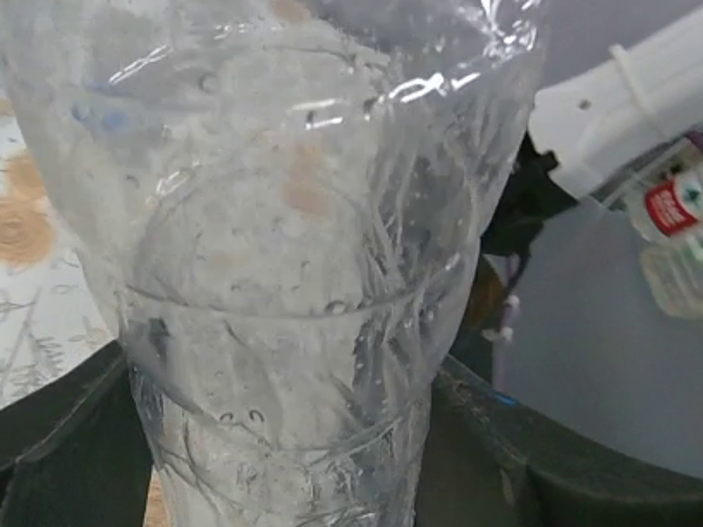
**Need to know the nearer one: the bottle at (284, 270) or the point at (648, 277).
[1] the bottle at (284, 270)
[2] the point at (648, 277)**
1

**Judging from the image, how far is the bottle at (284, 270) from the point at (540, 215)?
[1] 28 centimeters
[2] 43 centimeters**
2

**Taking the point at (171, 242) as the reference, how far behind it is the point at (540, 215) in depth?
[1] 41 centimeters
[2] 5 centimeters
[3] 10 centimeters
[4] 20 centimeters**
1

